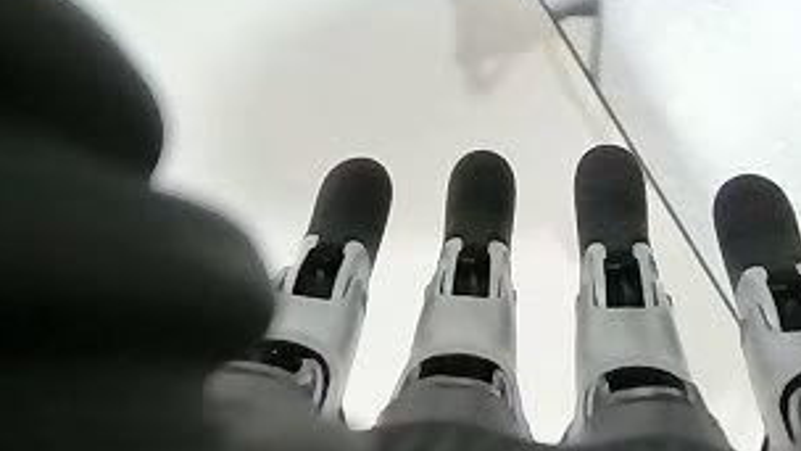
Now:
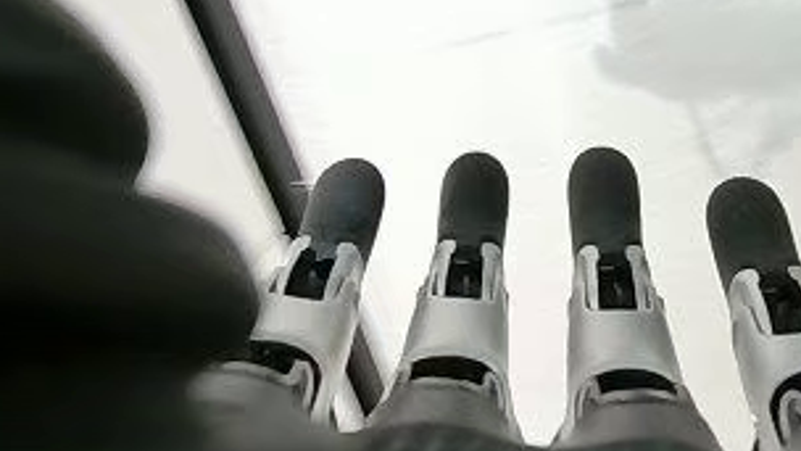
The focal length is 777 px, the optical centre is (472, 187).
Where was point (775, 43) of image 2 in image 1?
out of view
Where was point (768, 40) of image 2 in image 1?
out of view
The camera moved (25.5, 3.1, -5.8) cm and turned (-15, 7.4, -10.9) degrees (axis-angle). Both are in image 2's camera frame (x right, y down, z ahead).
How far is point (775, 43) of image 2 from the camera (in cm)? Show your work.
In image 1: out of view, so can't triangulate
Depth by eye ≈ 54.9 cm
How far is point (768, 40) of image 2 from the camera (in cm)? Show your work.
In image 1: out of view, so can't triangulate
Depth by eye ≈ 54.9 cm
